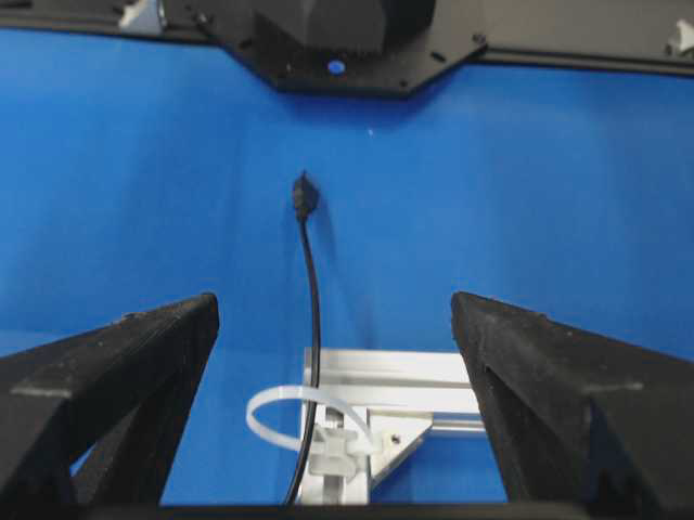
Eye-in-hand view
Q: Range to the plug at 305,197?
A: ~39.3 centimeters
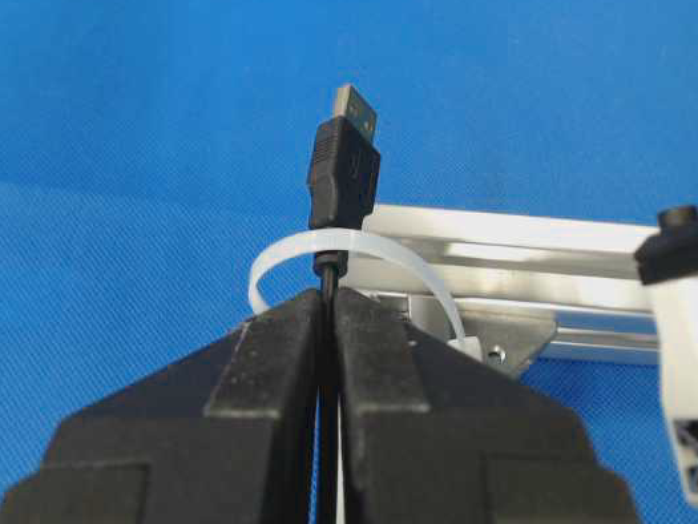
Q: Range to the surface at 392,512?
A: ~7.8 centimeters
